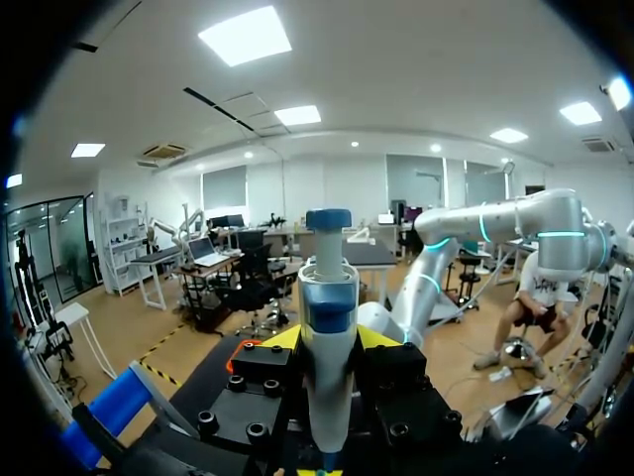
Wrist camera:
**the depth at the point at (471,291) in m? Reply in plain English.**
The point at (471,291) has a depth from the camera of 2.10 m.

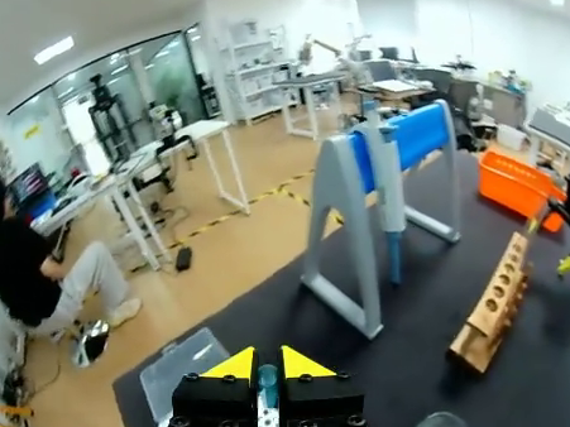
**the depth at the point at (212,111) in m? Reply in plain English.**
The point at (212,111) has a depth from the camera of 5.40 m.

